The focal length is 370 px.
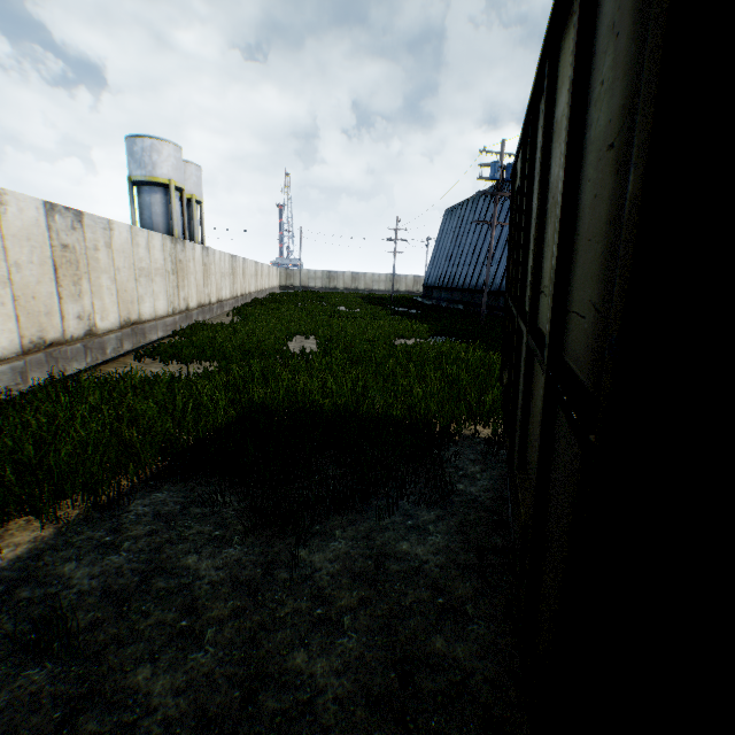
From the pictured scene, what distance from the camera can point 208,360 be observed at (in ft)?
34.5

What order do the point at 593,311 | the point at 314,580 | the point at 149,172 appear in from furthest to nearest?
the point at 149,172 → the point at 314,580 → the point at 593,311

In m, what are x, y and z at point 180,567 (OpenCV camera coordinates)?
(-1.65, 1.77, 3.24)

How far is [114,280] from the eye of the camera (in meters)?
10.1

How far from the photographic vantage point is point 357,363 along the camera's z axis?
10531mm

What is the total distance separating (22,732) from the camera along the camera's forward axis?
2.05m

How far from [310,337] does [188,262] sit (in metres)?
6.30

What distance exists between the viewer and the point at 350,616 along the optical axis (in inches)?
113

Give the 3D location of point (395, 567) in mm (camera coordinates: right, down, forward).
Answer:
(258, 1835, 3365)

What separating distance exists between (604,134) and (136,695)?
364 centimetres

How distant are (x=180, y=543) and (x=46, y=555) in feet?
3.68

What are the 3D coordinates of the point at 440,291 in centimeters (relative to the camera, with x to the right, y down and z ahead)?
(824, -862, 4150)

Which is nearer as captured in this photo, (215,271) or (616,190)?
(616,190)

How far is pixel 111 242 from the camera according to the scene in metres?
9.94

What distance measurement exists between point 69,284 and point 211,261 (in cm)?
1244

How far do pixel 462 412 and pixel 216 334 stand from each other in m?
9.45

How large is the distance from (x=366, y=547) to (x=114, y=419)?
384cm

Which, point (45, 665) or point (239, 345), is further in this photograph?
point (239, 345)

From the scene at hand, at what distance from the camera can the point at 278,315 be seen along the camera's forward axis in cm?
2050

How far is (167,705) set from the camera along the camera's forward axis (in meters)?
2.21

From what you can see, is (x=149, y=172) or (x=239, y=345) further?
(x=149, y=172)

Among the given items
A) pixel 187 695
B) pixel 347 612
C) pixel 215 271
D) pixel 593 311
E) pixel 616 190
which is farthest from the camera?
pixel 215 271

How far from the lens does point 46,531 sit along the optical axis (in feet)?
11.8
